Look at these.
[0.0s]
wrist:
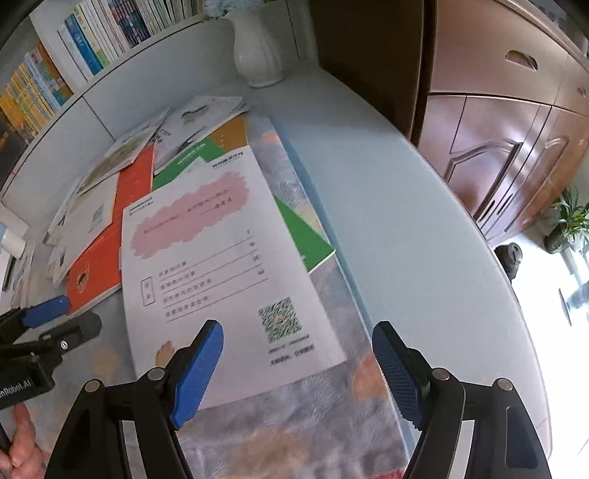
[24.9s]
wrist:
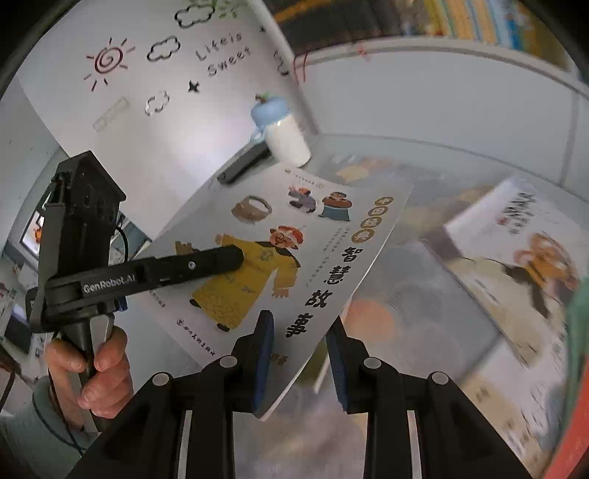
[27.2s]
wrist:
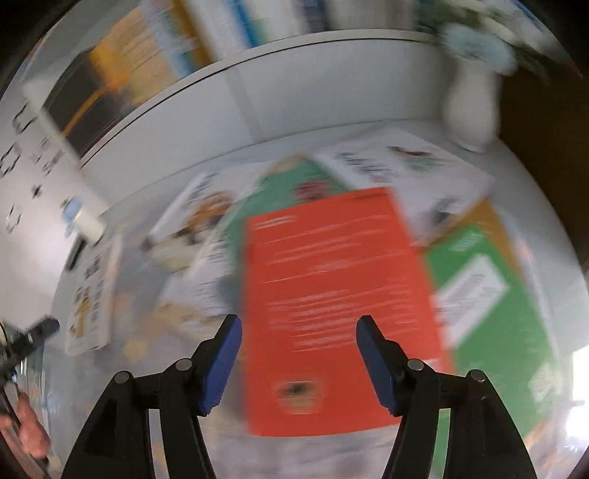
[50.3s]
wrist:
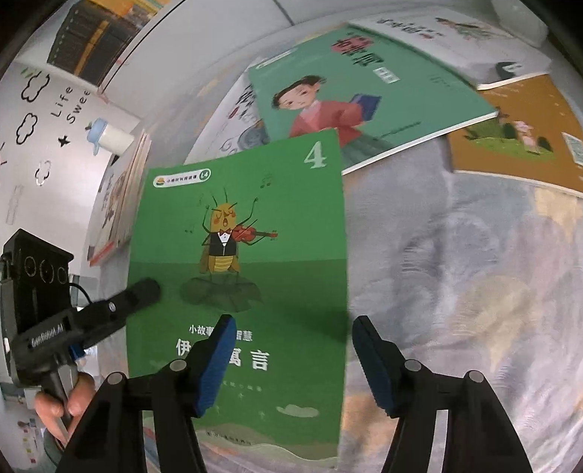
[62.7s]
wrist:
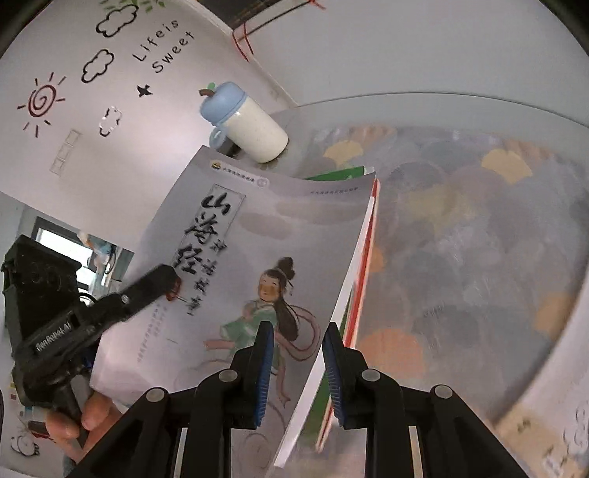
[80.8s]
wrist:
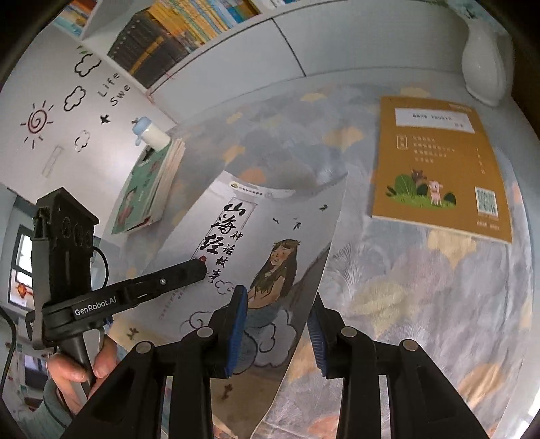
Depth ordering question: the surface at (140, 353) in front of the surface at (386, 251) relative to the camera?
yes

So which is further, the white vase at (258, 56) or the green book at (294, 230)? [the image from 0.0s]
the white vase

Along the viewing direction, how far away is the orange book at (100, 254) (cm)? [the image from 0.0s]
22.1 centimeters

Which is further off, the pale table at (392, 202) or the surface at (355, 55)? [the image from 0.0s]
the surface at (355, 55)

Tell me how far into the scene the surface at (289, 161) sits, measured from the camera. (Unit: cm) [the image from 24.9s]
38.7 centimeters

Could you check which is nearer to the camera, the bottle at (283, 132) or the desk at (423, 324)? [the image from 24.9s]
the desk

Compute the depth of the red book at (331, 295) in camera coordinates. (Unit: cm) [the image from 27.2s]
19.9 centimeters

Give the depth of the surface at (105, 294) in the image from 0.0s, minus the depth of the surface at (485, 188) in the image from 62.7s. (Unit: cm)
4.4 centimeters

